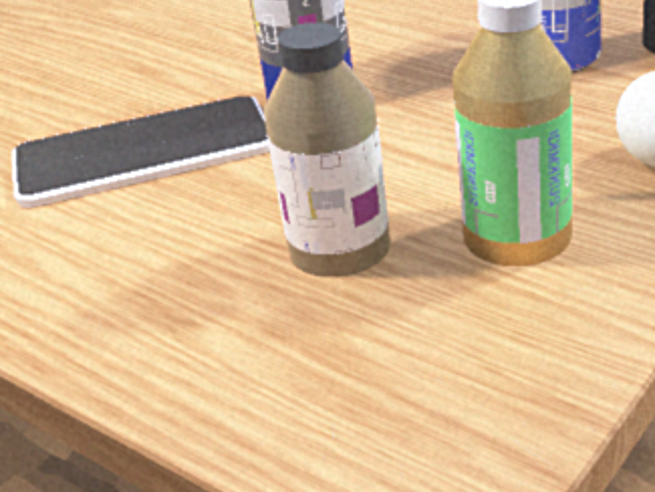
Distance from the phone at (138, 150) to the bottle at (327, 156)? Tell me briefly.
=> Looks like 0.201 m.
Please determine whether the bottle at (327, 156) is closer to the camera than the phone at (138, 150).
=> yes
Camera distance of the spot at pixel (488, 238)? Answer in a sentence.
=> It's about 0.534 m away.
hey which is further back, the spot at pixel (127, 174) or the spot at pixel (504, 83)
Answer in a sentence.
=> The spot at pixel (127, 174) is more distant.
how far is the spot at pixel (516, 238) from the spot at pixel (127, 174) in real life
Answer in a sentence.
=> I get 0.250 m.
